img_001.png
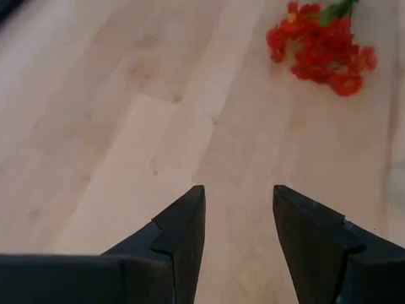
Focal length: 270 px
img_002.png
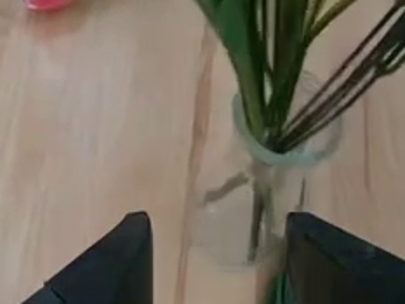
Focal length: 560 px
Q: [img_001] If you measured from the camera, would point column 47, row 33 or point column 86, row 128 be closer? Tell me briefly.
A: That would be point column 86, row 128.
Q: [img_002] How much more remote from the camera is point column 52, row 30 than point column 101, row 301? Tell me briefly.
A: Around 0.342 metres, I think.
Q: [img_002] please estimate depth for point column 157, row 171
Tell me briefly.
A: Roughly 0.372 metres from the viewpoint.
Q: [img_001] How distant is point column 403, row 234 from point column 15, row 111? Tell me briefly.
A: It comes to 0.427 metres.
